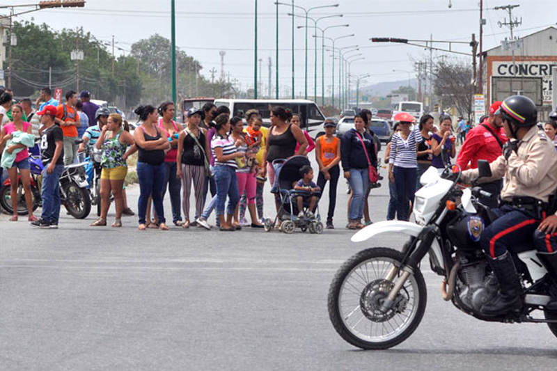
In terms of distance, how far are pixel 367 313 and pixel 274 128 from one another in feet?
28.9

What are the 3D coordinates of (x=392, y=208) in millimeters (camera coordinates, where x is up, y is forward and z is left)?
(-347, 15273, -1717)

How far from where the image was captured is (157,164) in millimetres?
14398

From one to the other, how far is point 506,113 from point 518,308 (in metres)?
1.25

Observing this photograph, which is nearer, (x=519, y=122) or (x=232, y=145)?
(x=519, y=122)

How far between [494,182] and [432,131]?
4.98 metres

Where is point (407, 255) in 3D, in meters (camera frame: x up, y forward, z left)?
(-0.45, 6.55, -0.84)

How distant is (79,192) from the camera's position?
16.1 meters

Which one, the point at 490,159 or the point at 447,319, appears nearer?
the point at 447,319

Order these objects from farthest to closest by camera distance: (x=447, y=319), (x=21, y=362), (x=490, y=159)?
(x=490, y=159) → (x=447, y=319) → (x=21, y=362)

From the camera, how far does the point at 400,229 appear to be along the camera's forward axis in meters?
6.51

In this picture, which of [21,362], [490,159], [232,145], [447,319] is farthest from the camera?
[232,145]

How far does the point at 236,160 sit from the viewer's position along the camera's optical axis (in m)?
14.9

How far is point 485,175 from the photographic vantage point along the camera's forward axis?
6328 millimetres

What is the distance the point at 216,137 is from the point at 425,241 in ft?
27.4

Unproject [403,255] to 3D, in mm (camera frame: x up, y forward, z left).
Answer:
(-454, 6543, -808)

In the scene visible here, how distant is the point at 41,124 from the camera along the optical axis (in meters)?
17.9

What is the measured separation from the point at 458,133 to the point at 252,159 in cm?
4307

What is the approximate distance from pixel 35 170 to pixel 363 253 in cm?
1070

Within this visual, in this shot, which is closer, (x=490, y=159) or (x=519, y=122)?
(x=519, y=122)

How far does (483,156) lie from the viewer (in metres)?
11.1

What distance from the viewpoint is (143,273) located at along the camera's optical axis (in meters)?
10.3

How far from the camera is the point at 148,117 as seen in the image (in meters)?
14.4
